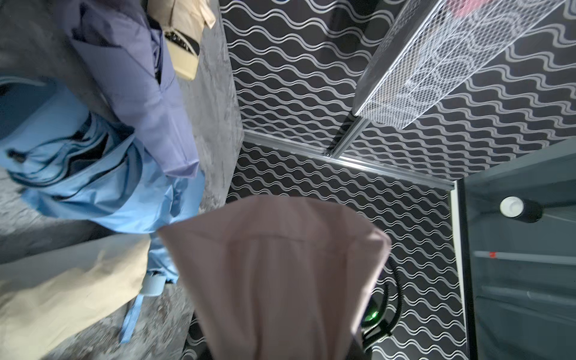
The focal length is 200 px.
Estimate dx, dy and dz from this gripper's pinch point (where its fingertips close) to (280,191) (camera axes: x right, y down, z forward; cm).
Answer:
(-1.5, 3.0, 73.8)

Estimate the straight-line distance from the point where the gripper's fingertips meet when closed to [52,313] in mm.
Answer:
166

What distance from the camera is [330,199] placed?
84.2 centimetres

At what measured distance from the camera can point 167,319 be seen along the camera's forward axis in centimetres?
7.0

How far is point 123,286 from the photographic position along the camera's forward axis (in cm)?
19.3

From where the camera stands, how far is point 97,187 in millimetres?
141

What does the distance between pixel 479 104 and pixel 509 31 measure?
0.266 metres

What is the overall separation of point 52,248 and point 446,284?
106.0cm

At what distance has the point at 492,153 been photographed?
2.232ft

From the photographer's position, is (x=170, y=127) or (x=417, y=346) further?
(x=170, y=127)

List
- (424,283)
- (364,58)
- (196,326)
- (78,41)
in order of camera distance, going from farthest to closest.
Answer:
1. (424,283)
2. (196,326)
3. (364,58)
4. (78,41)

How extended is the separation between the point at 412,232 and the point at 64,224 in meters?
0.988

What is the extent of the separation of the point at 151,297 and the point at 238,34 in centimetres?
53.3

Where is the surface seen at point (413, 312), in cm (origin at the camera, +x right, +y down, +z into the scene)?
(46.1, 47.0, 71.3)

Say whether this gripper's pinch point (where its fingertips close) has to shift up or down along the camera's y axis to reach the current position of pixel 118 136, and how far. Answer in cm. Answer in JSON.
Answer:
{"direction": "up", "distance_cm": 7.4}

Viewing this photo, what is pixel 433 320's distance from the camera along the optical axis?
71.0 cm

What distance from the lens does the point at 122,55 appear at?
0.142 m

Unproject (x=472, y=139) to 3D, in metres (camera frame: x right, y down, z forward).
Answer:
(0.601, -0.091, 0.639)

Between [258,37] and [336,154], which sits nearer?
[258,37]

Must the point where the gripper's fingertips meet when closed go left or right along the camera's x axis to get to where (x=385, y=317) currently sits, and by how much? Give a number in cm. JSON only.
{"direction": "right", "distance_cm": 3.9}

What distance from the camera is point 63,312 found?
142 mm

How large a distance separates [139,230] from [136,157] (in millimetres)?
93

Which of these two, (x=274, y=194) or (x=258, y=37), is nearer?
(x=258, y=37)

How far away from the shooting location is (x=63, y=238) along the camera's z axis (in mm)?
174

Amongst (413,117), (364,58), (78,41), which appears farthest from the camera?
(364,58)

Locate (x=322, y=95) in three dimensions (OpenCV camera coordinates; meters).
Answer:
(0.114, -0.208, 0.598)

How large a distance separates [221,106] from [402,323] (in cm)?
51.0
